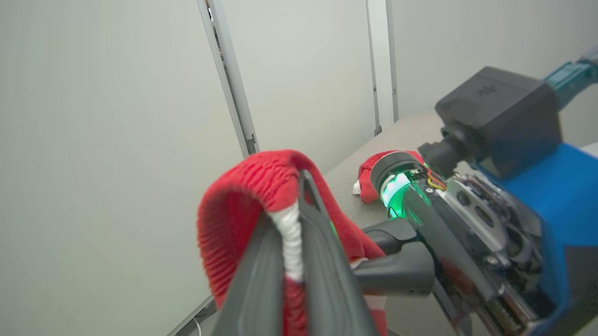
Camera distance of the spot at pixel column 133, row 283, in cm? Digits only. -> 56.0
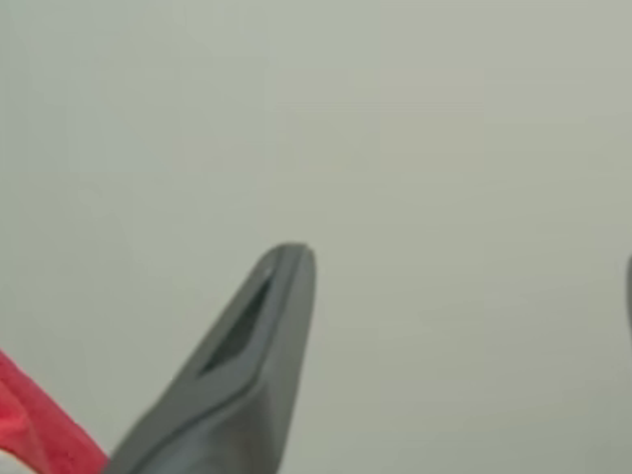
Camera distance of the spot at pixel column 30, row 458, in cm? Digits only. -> 21.4
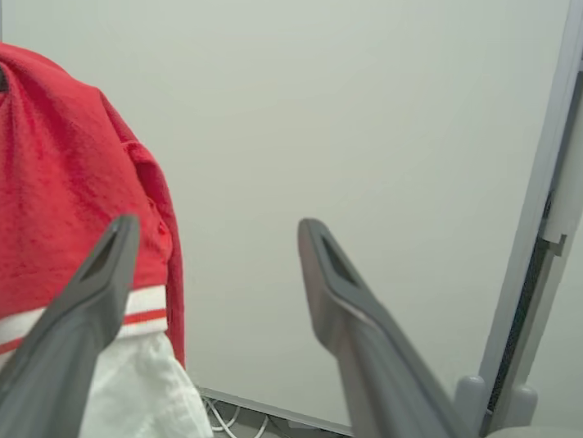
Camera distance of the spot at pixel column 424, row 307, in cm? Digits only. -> 72.5
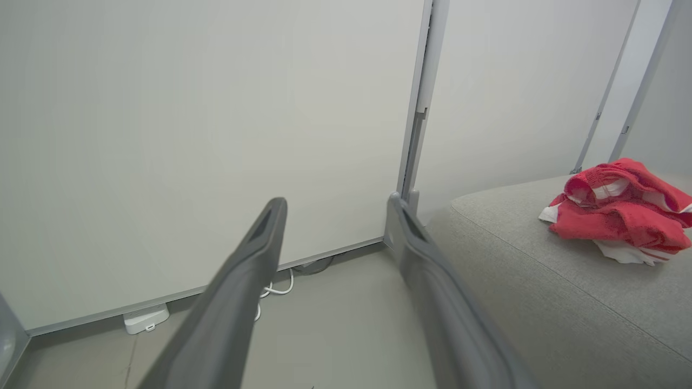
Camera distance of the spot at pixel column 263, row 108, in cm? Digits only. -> 56.6
